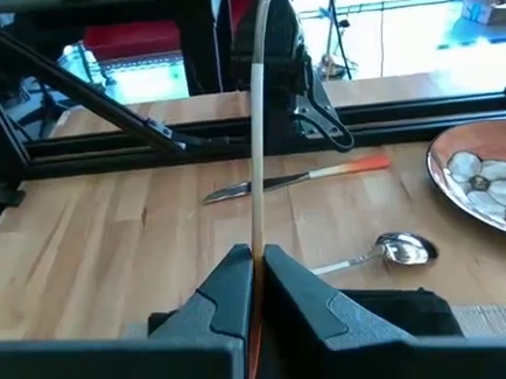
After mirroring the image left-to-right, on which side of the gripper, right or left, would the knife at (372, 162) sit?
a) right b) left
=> b
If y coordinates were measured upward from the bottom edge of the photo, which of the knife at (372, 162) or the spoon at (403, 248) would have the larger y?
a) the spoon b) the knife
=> b
